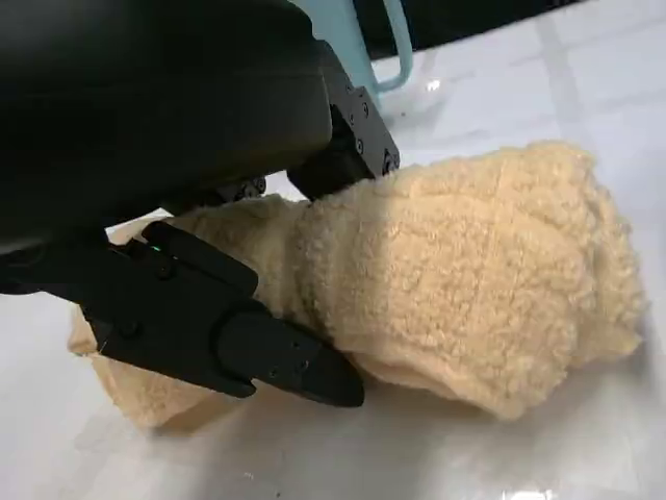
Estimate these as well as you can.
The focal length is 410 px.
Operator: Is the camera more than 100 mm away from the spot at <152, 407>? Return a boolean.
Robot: true
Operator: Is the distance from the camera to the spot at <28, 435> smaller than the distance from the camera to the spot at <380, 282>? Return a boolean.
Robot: false
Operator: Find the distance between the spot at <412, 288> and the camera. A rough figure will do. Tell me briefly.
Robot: Depth: 93 mm.
